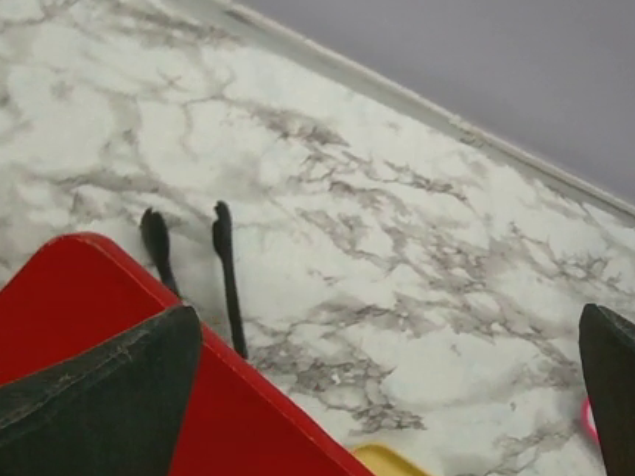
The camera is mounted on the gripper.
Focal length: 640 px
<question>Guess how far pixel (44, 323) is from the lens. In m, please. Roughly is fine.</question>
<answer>About 0.21 meters</answer>
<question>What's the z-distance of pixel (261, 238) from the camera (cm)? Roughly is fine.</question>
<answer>About 55 centimeters</answer>
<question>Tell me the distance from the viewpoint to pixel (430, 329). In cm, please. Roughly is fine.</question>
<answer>About 58 centimeters</answer>
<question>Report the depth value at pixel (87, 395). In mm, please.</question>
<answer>About 104 millimeters</answer>
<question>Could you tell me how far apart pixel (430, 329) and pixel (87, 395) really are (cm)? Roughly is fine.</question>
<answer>About 50 centimeters</answer>
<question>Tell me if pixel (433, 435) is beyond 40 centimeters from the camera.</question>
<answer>Yep</answer>
